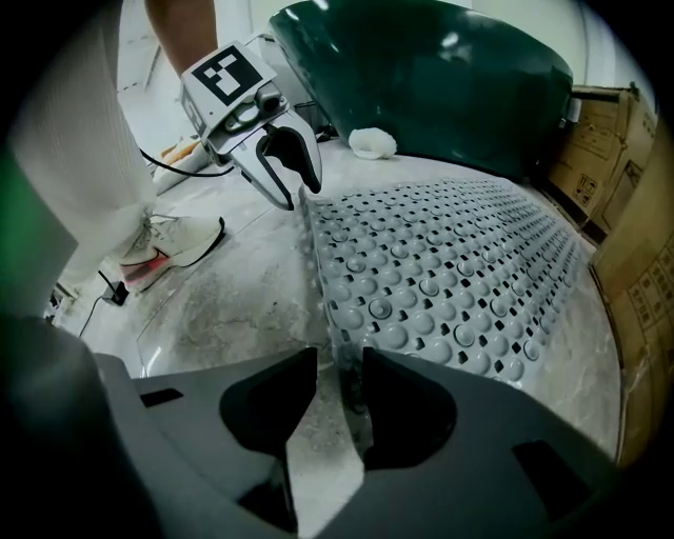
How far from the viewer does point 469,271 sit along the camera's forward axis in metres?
0.150

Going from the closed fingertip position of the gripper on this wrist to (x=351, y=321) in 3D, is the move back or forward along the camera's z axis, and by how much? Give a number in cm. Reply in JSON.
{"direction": "forward", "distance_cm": 2.8}

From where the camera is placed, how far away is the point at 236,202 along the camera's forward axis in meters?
0.350

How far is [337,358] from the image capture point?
118mm

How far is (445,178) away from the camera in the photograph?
335 mm

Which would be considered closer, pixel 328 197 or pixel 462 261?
pixel 462 261

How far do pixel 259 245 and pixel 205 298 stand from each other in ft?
0.342

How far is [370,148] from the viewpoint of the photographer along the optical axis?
0.439 meters

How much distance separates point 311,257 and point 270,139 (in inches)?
6.20

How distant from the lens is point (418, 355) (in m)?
0.108

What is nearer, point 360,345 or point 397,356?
point 397,356

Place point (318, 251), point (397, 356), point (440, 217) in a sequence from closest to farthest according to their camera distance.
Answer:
point (397, 356), point (318, 251), point (440, 217)

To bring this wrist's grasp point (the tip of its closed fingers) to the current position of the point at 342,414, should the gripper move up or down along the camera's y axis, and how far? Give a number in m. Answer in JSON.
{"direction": "down", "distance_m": 0.051}

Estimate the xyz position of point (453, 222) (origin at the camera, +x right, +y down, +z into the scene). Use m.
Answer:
(0.177, -0.073, 0.208)

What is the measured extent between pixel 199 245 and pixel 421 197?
0.401 m

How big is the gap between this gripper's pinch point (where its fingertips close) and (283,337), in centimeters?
5.1

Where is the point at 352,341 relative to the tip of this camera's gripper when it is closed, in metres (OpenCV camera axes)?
(0.019, 0.006, 0.017)

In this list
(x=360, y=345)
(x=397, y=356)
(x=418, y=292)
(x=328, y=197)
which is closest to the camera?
(x=397, y=356)

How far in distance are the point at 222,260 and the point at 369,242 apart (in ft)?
0.705

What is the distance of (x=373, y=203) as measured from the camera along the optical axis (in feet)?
0.836

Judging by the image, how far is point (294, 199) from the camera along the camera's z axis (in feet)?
1.009

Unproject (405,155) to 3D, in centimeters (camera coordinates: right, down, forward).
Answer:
(25.3, -42.9, 49.3)

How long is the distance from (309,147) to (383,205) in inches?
5.70

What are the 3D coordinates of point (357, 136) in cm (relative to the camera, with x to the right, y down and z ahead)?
(6.5, -44.8, 44.0)

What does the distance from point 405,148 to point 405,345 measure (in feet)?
2.106

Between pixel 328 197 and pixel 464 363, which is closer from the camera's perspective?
pixel 464 363

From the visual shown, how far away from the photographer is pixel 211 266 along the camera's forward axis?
8.09 inches
